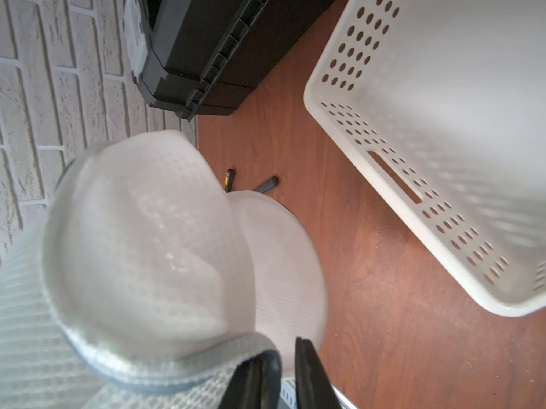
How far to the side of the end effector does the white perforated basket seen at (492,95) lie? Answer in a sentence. It's 7.1 inches right.
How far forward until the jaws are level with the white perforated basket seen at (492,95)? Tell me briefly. Around 6.8 inches to go.
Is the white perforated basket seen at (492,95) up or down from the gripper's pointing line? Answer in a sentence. It's up in the gripper's frame.
